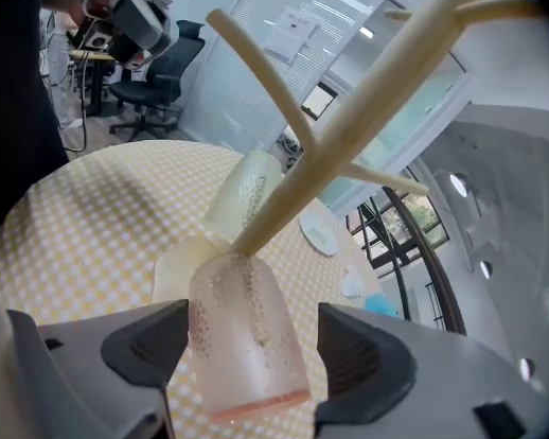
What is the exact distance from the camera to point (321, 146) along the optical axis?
0.231 feet

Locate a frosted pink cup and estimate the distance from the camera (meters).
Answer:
(238, 331), 0.067 meters

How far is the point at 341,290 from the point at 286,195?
1.269 feet

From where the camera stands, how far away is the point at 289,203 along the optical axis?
3.58 inches

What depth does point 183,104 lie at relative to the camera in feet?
5.099

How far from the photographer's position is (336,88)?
3.386 m

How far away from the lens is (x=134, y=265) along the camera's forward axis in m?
0.157

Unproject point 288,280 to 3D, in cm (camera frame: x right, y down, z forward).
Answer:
(3.0, 11.9, 30.4)

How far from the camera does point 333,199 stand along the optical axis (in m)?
1.767

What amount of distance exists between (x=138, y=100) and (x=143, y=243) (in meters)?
1.402

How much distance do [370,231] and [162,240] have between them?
21.014 ft

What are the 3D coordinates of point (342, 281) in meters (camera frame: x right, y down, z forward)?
(0.185, 0.162, 0.401)

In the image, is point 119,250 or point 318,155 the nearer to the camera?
point 318,155

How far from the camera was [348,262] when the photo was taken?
1.591 feet

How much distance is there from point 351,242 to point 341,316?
0.590 metres

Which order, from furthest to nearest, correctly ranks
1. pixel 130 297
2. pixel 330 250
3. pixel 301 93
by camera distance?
1. pixel 301 93
2. pixel 330 250
3. pixel 130 297

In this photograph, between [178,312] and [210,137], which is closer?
[178,312]

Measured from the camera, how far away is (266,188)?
0.166 m
